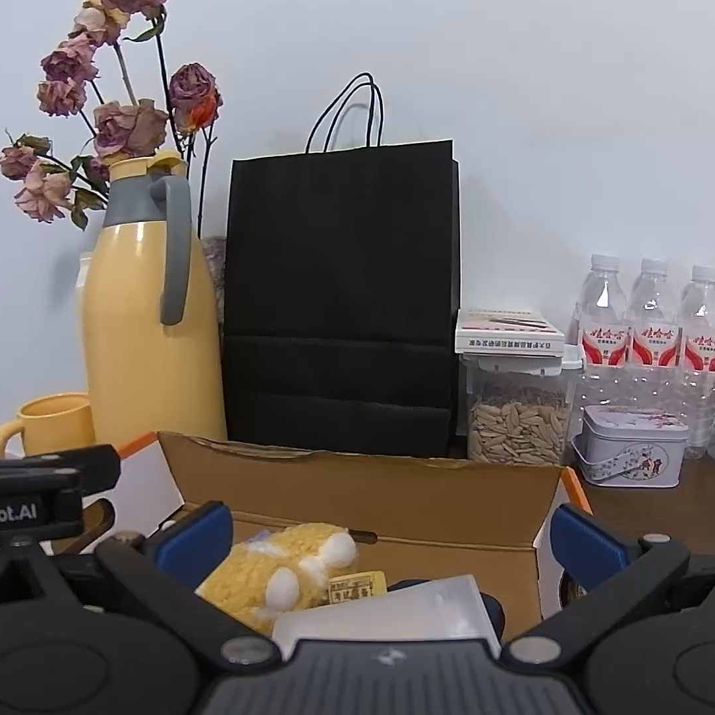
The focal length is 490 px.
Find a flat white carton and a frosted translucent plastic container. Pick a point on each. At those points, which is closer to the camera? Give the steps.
Flat white carton: at (507, 331), depth ≈ 41.9 cm
Frosted translucent plastic container: at (393, 613), depth ≈ 16.9 cm
Depths: 16.9 < 41.9
Closer: frosted translucent plastic container
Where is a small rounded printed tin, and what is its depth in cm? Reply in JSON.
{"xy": [632, 451], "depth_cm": 43.3}
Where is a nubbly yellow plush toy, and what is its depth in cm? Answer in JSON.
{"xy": [286, 574], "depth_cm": 21.9}
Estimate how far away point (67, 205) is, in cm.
44.5
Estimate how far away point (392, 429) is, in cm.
49.7
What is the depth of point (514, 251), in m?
0.55
